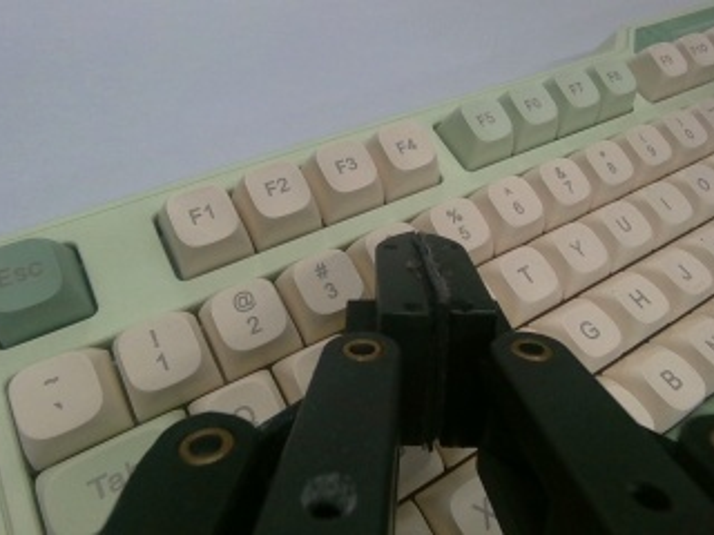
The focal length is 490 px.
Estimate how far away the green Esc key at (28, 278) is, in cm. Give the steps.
True size: about 1.9 cm
Endpoints: (16, 243), (48, 331)
Size in the image = sqrt((48 - 16)^2 + (331 - 243)^2) = 94 px
Distance = focal length * true size / size in the image = 490 * 1.9 / 94 = 9.9 cm
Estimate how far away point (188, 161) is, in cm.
16.9
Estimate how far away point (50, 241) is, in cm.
10.0
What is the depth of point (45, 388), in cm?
8.8
